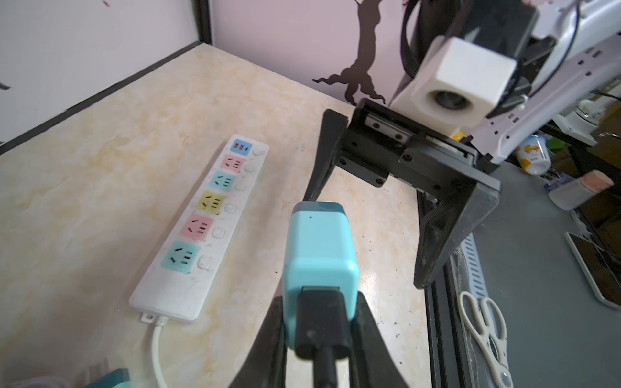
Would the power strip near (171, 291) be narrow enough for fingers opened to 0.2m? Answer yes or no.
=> yes
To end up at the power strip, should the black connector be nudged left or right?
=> left
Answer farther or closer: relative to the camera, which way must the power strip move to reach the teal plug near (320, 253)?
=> closer
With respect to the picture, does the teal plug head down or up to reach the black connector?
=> down
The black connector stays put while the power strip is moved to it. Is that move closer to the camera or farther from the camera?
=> closer
